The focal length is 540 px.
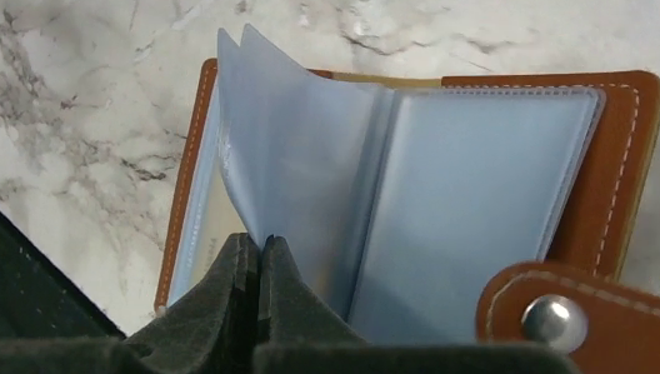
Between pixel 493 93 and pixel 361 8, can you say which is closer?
pixel 493 93

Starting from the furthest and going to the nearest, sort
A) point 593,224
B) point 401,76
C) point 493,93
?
point 401,76 → point 493,93 → point 593,224

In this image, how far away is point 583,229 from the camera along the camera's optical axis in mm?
113

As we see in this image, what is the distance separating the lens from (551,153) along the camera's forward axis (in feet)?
0.390

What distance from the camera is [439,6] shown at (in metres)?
0.166

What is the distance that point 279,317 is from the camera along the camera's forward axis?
8.7cm

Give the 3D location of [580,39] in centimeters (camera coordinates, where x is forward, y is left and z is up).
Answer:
(14.6, -6.5, 3.8)

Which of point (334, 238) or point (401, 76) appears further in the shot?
point (401, 76)

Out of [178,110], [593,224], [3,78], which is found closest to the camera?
[593,224]

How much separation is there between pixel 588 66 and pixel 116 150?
7.46 inches

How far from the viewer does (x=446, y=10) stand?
165mm

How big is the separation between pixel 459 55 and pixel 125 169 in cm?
15.2

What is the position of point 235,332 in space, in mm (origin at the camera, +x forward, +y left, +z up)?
(83, 15, -22)

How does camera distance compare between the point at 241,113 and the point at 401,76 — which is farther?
the point at 401,76

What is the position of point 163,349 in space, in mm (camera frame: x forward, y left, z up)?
(73, 23, -22)

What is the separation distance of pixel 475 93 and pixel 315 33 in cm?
7.2

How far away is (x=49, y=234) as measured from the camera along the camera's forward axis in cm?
26.4

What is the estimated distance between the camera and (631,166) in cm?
11.0

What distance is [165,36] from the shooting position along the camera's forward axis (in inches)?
8.98

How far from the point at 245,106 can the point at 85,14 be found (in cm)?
16.4

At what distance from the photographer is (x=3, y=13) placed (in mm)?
303

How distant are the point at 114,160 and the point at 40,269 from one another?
7.8cm

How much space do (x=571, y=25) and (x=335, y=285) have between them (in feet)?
0.306
